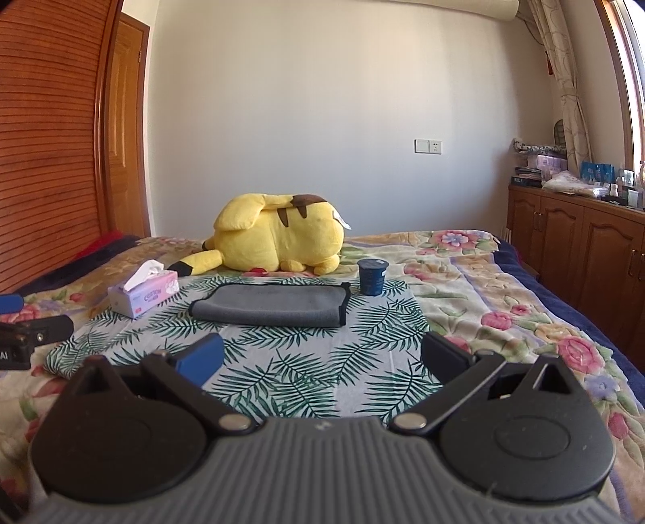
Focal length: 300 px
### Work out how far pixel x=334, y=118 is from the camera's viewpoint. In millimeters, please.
1685 mm

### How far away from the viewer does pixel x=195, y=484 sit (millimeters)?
37 mm

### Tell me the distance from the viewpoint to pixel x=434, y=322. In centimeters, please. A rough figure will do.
57 cm

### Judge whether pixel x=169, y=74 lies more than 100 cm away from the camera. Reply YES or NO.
YES

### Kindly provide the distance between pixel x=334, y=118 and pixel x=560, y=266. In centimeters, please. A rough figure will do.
154 cm

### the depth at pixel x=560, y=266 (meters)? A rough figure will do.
1.16 m

